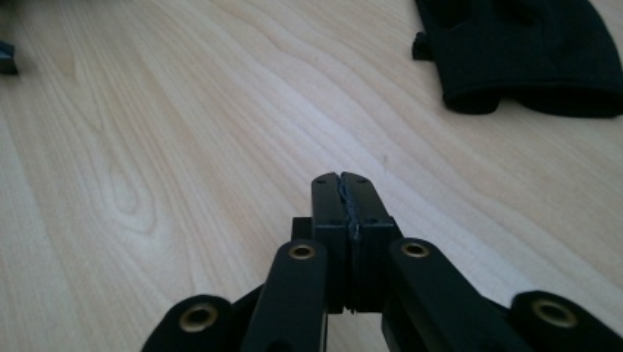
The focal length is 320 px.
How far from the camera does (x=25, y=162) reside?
0.515ft

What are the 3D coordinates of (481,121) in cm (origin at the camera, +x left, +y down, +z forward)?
(-8.9, -2.9, 16.5)

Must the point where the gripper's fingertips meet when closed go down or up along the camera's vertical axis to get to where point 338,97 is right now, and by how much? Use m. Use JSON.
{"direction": "up", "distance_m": 0.051}

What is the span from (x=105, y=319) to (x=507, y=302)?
15.6 cm

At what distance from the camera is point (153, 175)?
0.152 metres

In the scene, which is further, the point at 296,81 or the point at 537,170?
the point at 296,81

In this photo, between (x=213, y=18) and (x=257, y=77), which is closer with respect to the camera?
(x=257, y=77)

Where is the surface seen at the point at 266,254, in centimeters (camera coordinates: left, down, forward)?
(1.8, 3.3, 13.4)

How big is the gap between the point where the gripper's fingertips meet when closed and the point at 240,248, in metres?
0.050

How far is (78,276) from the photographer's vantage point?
0.428 feet

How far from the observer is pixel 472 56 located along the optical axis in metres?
0.165

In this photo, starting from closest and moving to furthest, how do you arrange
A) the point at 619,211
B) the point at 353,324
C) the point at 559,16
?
the point at 353,324
the point at 619,211
the point at 559,16

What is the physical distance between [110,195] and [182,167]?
0.035 metres

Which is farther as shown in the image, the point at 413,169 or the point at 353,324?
the point at 413,169

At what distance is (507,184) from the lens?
0.484 feet

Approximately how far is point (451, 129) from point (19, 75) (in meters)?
0.246

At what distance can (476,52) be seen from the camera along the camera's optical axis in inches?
6.52

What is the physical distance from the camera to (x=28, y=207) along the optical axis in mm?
145

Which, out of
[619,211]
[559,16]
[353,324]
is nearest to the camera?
[353,324]

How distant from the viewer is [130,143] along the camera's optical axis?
161mm

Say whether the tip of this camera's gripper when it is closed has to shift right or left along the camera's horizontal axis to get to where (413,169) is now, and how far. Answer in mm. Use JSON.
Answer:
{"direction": "right", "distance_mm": 40}

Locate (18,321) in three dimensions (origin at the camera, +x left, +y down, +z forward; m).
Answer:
(0.113, 0.056, 0.123)

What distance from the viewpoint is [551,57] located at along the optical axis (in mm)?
160

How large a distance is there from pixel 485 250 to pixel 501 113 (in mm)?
77

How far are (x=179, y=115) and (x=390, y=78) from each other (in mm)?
117

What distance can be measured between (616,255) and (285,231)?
0.452 feet

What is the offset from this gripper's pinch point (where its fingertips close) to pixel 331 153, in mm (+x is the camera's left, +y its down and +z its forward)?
(-1, -20, 44)
